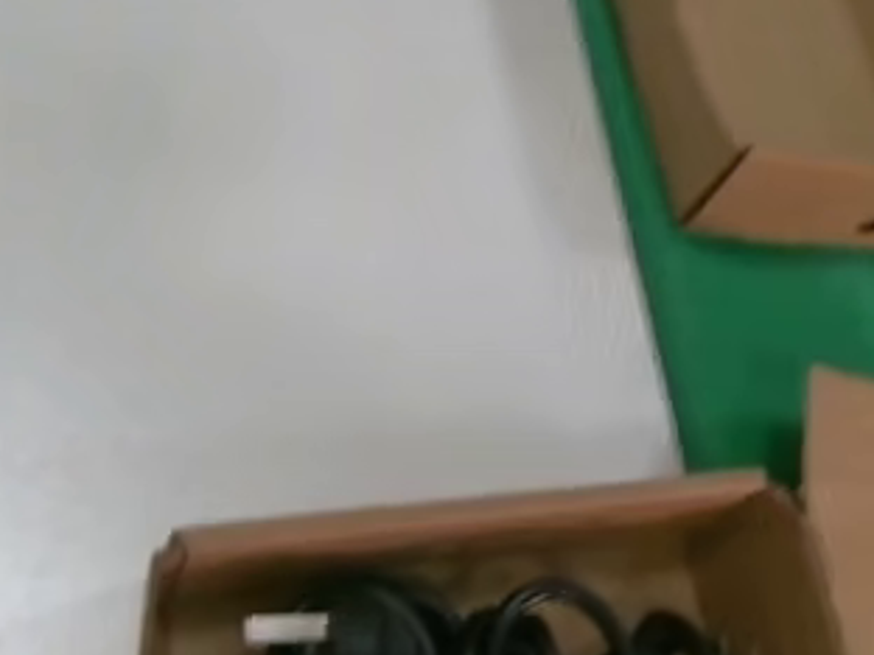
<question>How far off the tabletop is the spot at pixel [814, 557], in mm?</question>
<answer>54</answer>
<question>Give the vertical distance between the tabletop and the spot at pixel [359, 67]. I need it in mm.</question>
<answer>0</answer>
